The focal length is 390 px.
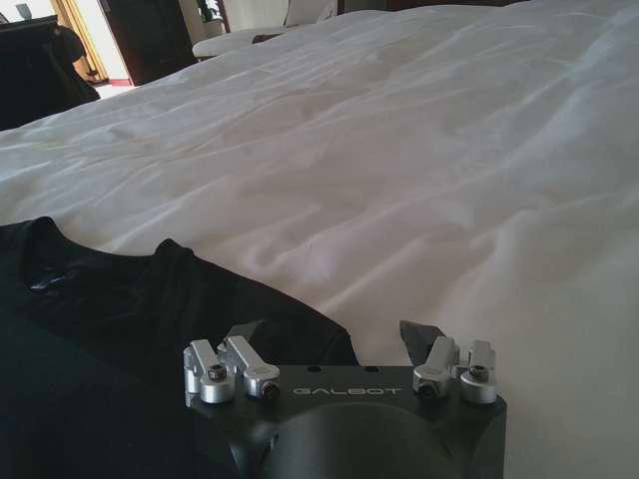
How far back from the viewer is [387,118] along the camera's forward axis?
48.5 cm

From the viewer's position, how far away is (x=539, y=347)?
189mm

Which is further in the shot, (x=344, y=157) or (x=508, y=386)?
(x=344, y=157)

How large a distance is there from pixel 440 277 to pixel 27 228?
387 millimetres

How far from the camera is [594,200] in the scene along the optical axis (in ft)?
0.924

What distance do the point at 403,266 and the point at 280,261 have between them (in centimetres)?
9.2

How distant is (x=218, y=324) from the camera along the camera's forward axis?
0.822 ft

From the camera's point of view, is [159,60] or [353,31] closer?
[353,31]

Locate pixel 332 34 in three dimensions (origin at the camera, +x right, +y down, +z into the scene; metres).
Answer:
(0.050, -0.598, 1.120)

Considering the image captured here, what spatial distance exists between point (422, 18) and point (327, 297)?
107.5cm

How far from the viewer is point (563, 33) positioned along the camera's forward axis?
705 mm

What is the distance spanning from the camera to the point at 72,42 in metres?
3.090

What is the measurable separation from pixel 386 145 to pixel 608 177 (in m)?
0.201

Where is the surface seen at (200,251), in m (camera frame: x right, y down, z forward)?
(-0.095, 0.008, 0.322)

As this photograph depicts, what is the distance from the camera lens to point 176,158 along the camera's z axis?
0.485 metres

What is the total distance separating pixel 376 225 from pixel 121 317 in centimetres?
19.9

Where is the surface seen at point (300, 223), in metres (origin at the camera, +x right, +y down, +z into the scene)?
(-0.013, -0.016, 0.333)

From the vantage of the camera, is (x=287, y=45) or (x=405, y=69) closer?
(x=405, y=69)

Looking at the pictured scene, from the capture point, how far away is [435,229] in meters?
0.292

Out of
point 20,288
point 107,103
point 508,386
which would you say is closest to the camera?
point 508,386

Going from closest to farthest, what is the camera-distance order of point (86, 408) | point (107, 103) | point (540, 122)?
point (86, 408) < point (540, 122) < point (107, 103)

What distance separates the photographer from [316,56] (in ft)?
2.934

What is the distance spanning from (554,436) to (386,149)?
31.6 cm
